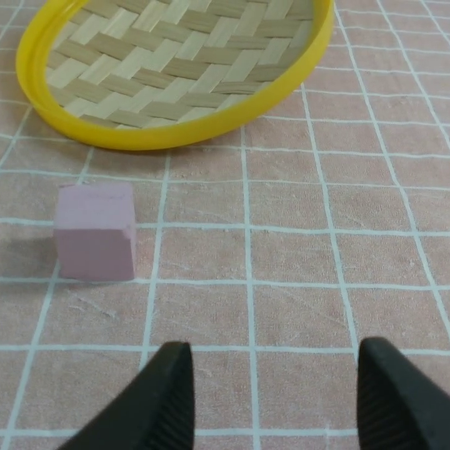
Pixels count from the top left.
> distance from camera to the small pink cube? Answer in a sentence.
It's 0.263 m away.
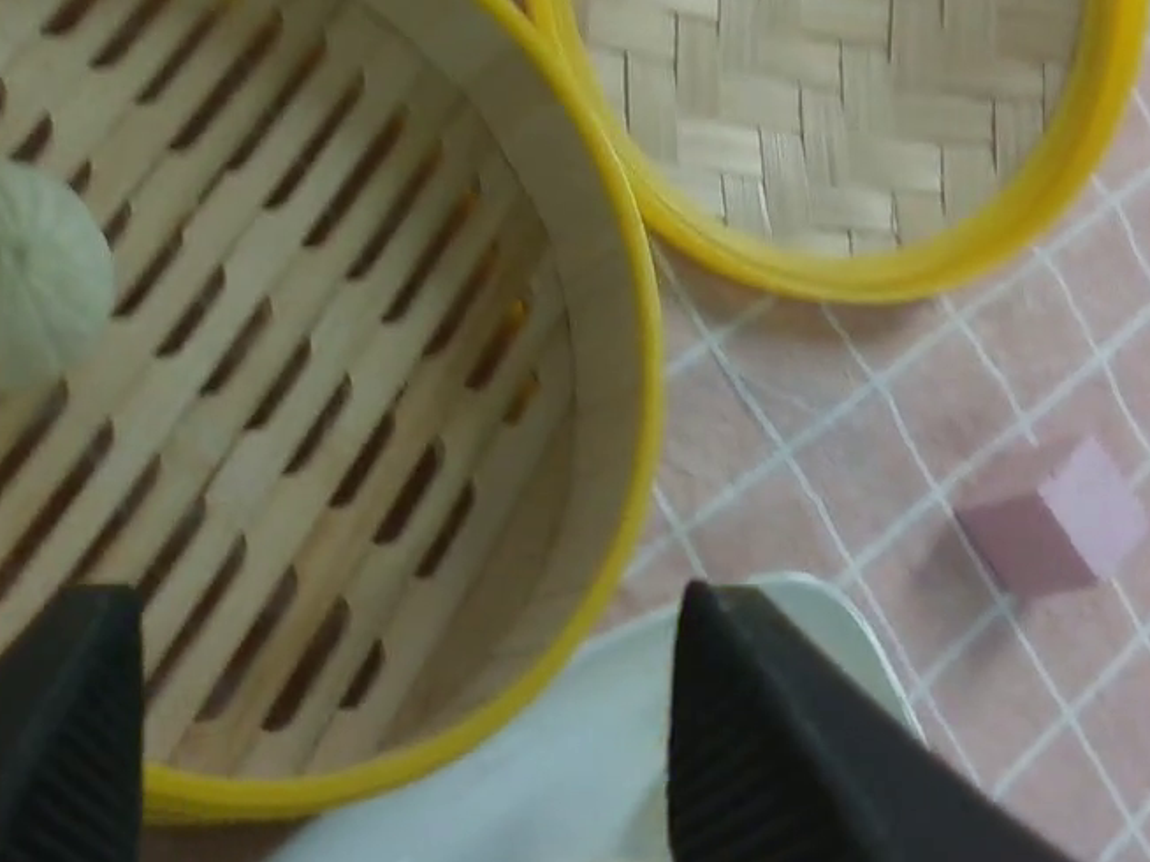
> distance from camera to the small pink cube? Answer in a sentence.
It's 0.485 m away.
